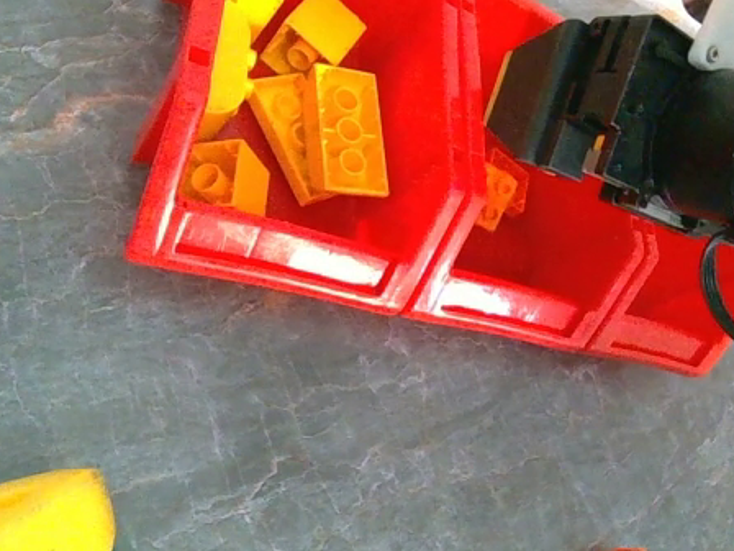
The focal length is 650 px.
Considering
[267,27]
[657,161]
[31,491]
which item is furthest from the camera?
[267,27]

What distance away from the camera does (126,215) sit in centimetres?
27.1

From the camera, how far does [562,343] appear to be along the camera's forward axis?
13.51 inches

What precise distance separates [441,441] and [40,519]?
0.25m

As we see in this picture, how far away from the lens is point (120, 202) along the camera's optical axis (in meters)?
0.27

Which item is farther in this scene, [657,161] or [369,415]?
[369,415]

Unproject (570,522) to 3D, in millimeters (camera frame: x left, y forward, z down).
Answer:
(-112, 348, 135)

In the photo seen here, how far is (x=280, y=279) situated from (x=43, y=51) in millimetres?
138

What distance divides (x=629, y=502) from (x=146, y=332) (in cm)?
29.4

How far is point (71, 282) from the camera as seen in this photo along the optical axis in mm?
252

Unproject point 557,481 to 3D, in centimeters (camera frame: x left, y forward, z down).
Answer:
(-10.6, 35.2, 11.4)

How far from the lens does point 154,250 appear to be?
9.23 inches

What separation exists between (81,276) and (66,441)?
0.06 meters

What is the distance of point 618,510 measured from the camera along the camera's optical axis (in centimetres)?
37.0

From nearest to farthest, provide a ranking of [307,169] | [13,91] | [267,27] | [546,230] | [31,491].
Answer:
[31,491], [13,91], [307,169], [267,27], [546,230]

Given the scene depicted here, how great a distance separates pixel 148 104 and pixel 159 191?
0.09 metres

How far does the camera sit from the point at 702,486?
420 millimetres

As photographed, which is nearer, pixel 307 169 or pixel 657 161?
pixel 657 161

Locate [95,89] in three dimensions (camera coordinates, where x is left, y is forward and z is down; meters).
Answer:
(0.115, 0.281, -0.079)

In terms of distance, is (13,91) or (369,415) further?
(369,415)

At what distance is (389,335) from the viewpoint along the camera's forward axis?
32.2 cm

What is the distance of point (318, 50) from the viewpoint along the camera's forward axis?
31.0cm
